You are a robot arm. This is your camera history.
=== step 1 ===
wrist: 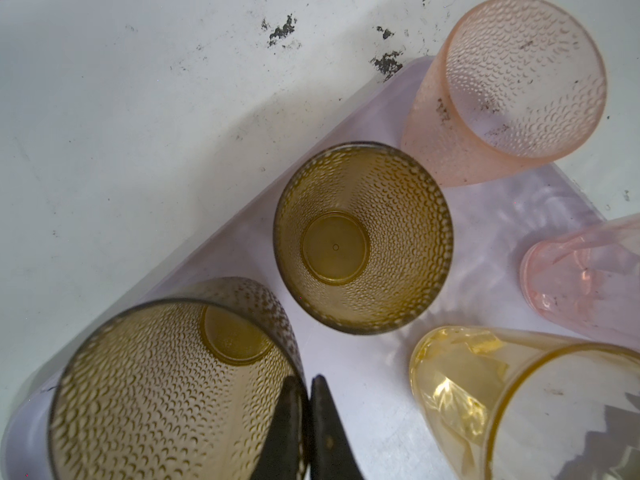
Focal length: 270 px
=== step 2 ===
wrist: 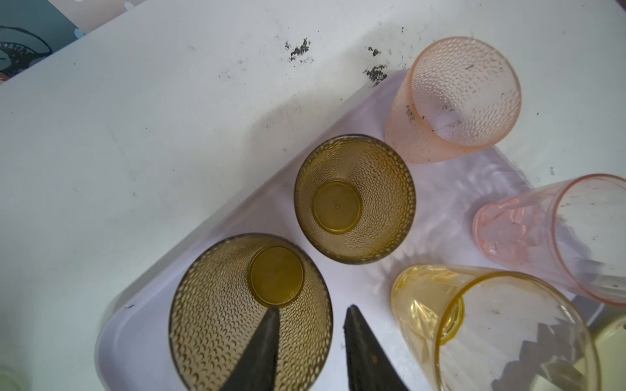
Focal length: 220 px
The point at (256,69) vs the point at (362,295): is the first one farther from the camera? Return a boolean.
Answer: True
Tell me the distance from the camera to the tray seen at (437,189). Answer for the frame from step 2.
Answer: 21.2 cm
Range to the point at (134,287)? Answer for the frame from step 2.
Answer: 19.8 cm
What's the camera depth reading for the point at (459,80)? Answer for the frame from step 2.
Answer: 17.4 cm
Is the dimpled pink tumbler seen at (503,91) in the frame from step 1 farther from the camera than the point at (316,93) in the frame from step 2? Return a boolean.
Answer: False
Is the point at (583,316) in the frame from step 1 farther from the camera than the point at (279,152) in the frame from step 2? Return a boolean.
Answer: False
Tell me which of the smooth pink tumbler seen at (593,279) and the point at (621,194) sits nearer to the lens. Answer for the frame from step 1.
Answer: The smooth pink tumbler seen at (593,279)
